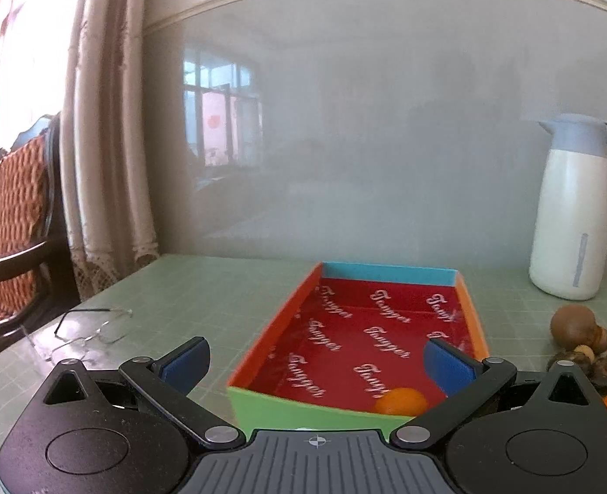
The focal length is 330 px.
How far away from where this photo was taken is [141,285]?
19.12 inches

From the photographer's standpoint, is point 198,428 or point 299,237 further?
point 299,237

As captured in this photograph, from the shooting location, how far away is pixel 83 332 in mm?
337

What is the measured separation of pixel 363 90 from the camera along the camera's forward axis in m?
0.49

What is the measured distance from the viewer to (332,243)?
1.901 feet

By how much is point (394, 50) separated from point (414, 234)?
1.037 ft

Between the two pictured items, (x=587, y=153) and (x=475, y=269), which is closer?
(x=587, y=153)

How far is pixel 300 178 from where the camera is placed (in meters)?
0.57

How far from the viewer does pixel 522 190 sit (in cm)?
44.7

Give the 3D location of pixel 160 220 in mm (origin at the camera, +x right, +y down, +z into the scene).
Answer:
(-326, -63, 693)

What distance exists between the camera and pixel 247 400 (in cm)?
17.6

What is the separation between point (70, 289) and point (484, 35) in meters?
0.99

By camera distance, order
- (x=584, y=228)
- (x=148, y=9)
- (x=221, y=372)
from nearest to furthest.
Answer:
(x=221, y=372), (x=584, y=228), (x=148, y=9)

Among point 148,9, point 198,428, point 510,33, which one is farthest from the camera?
point 148,9

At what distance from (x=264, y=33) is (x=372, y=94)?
0.24 m

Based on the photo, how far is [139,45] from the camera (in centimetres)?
53.6

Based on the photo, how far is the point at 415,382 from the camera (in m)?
0.25

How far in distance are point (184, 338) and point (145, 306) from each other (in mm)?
121

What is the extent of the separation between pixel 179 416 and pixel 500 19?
0.64 m

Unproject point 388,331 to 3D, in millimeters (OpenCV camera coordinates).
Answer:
(91, 91, 335)

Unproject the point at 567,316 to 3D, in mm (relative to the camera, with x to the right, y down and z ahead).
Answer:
(270, 68, 248)

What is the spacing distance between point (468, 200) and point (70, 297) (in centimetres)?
86.0

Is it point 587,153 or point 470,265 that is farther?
point 470,265
